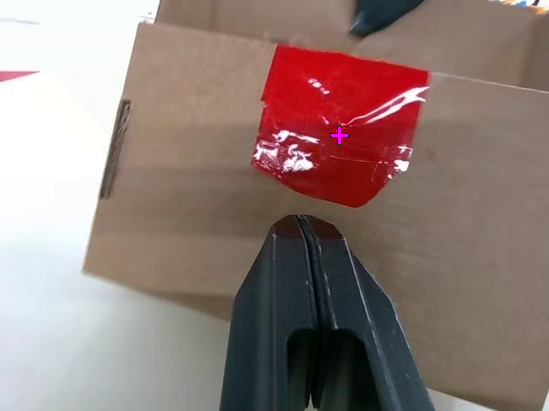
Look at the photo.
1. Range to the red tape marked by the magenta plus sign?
9.3 cm
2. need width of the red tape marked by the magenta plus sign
4.3 cm
